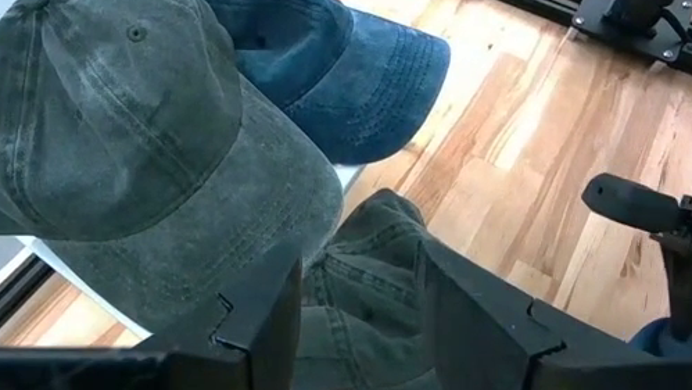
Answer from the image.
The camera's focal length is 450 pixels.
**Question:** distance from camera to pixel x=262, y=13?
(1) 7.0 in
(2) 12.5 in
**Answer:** 2

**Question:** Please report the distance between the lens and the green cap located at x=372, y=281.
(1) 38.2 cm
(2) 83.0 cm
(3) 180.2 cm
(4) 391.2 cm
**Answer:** 1

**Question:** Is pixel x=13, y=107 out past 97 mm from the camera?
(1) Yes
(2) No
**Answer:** 1

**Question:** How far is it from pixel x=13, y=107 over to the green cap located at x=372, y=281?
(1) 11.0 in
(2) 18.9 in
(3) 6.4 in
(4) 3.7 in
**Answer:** 1

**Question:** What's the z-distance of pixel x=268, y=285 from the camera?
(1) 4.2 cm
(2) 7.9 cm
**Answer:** 2

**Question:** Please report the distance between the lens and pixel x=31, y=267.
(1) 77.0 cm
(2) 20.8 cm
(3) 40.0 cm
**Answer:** 3

